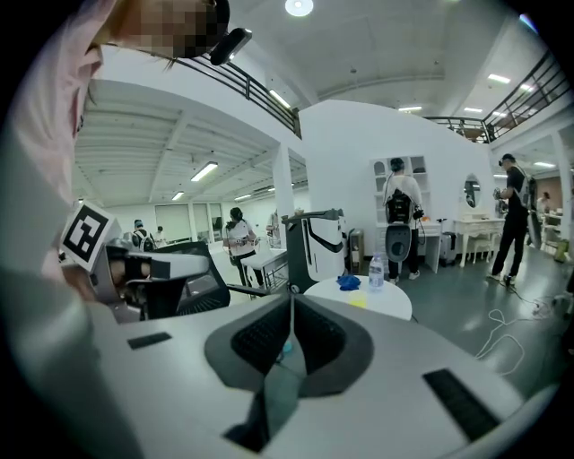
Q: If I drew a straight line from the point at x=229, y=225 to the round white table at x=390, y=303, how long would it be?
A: 220 cm.
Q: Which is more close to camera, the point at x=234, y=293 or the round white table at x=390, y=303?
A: The round white table at x=390, y=303.
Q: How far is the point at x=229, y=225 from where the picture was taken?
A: 207 cm.
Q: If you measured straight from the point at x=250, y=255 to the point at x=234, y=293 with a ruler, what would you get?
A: 87 cm.
